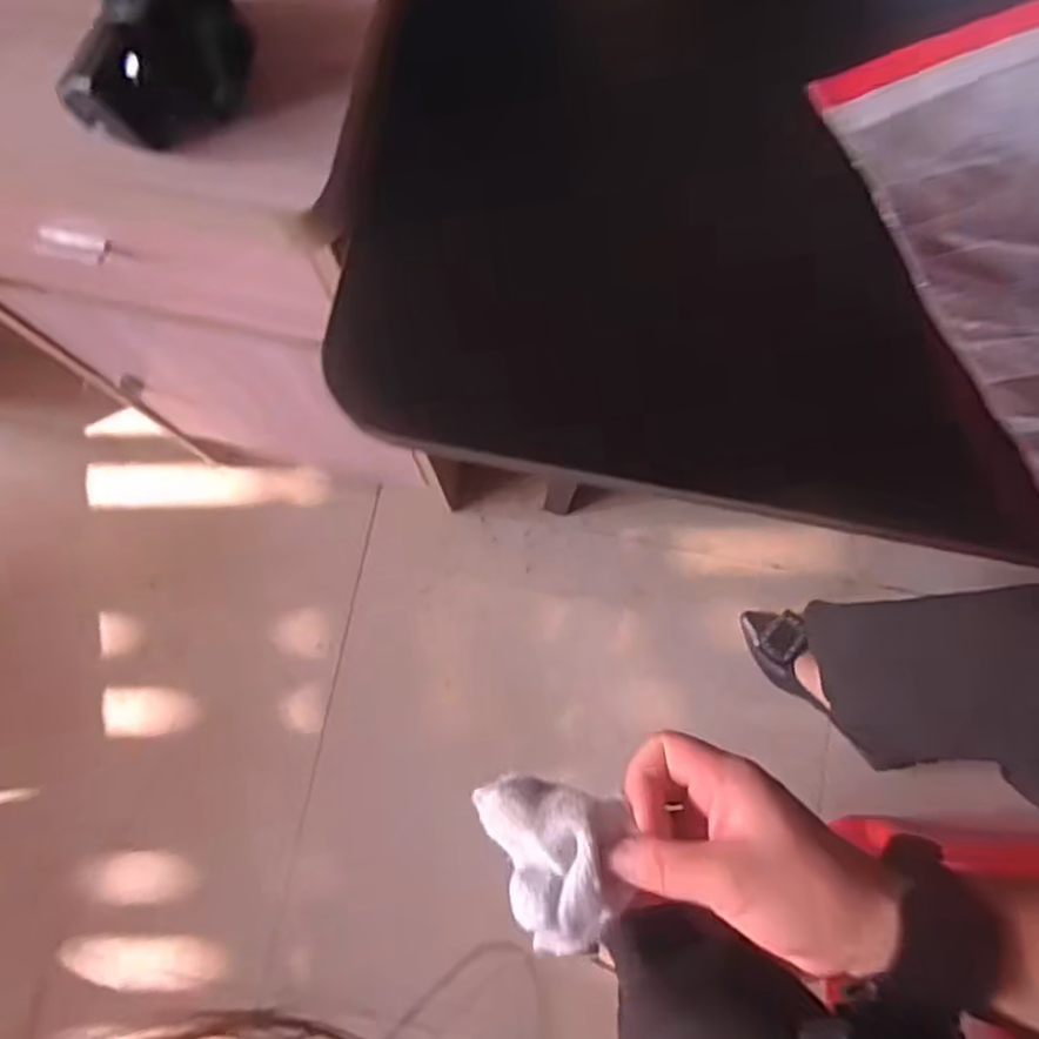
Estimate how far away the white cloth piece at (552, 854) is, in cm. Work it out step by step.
Edges: (552, 781), (552, 956)
True size ~ 7.5 cm
Size in the image = 956 - 781 = 175 px
Focal length ~ 810 px
Depth = focal length * true size / size in the image = 810 * 7.5 / 175 = 34.7 cm
